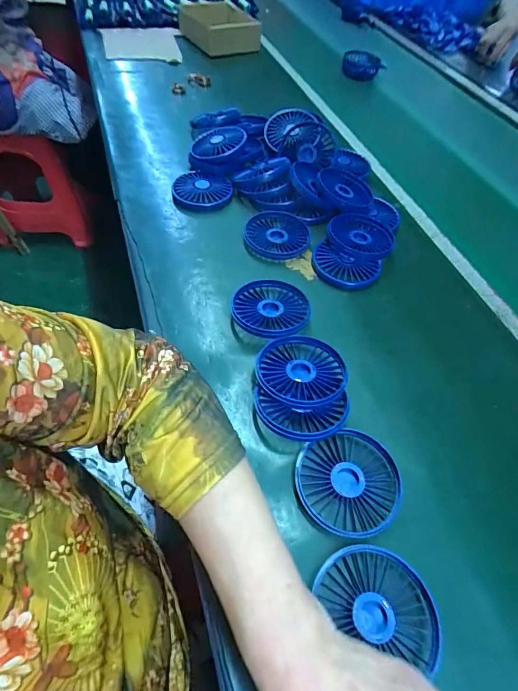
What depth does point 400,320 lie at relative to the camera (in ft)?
1.474

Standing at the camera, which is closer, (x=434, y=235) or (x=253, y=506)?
(x=253, y=506)

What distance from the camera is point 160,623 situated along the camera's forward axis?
0.995 ft

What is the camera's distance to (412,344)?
0.431 meters

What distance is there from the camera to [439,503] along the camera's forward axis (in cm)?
33.6

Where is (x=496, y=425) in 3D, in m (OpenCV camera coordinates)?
(0.241, 0.082, 0.377)

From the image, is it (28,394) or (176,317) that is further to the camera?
(176,317)

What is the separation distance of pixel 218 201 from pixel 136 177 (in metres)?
0.139

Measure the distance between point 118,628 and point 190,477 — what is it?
3.98 inches

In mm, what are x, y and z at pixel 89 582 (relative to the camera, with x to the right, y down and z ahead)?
(-97, 136, 214)

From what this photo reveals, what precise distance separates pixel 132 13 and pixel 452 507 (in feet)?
3.779

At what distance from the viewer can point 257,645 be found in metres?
0.202

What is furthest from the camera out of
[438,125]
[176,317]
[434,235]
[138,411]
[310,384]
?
[438,125]

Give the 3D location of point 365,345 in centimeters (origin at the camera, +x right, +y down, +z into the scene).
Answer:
(12.1, 0.0, 42.2)

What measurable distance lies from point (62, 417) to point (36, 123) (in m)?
1.088

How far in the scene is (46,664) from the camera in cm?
17.6

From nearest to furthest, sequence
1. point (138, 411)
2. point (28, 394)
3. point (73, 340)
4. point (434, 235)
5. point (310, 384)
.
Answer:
point (28, 394) < point (73, 340) < point (138, 411) < point (310, 384) < point (434, 235)

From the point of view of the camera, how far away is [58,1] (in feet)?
3.792

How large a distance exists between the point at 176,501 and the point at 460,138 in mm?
1342

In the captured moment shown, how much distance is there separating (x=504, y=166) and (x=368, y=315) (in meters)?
1.029

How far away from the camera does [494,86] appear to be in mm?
985

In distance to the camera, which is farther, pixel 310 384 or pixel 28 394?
pixel 310 384

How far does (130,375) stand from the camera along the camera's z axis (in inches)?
9.70
